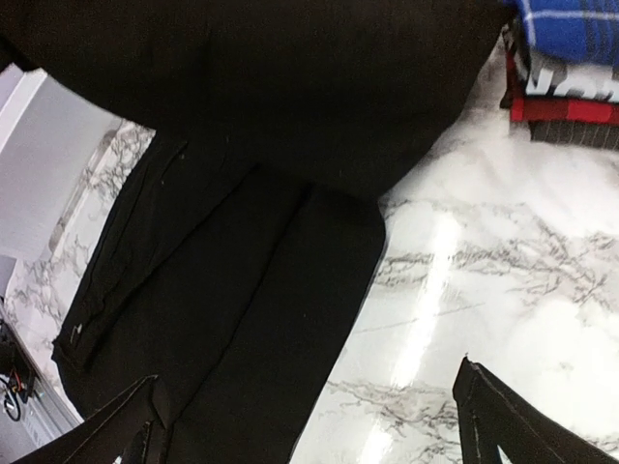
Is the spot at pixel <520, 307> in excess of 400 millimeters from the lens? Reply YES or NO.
NO

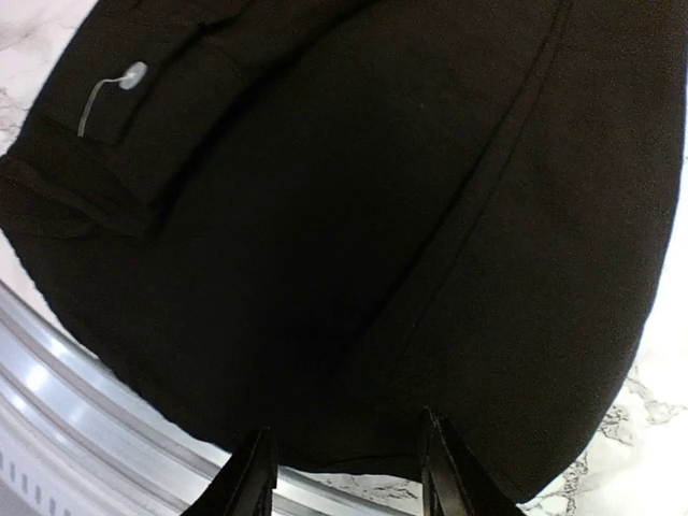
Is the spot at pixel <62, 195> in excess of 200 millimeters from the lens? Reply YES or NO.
NO

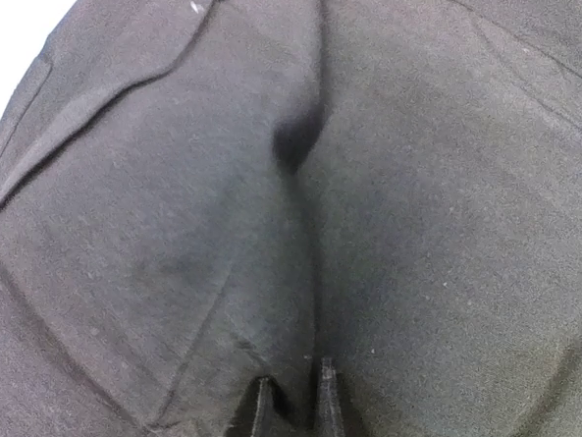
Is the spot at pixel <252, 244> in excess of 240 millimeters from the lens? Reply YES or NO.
NO

